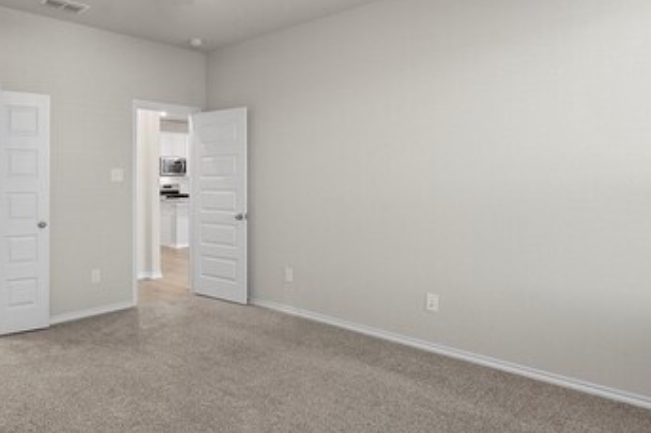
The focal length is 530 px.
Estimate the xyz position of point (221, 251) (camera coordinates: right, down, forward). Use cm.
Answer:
(-115, 37, 557)

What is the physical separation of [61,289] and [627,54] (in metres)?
4.55

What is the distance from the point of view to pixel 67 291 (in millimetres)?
4530

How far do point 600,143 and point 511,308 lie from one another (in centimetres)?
121

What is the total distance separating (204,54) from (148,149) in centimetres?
188

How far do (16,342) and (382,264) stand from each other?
3.00m

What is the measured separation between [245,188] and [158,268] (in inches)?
88.6

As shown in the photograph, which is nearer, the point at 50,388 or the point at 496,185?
the point at 50,388

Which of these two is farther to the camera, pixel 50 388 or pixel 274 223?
pixel 274 223

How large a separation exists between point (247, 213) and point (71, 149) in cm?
186

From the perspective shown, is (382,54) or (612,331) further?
(382,54)

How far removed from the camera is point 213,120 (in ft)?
18.1

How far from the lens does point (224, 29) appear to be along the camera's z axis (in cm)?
486

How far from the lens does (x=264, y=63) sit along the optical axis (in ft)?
17.0

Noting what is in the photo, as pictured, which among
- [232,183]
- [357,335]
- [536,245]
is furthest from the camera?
[232,183]

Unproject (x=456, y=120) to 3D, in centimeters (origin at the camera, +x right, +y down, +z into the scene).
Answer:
(91, -71, 406)

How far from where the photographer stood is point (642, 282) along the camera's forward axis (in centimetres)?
344

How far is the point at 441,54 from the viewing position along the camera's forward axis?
4078 mm

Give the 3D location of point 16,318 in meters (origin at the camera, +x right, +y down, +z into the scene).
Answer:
(-2.58, 0.85, 4.07)

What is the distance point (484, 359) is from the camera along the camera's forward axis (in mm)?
4051

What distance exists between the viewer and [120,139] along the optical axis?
4900 mm

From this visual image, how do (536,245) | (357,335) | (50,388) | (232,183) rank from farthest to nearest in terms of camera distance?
(232,183)
(357,335)
(536,245)
(50,388)

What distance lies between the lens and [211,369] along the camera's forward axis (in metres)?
3.59
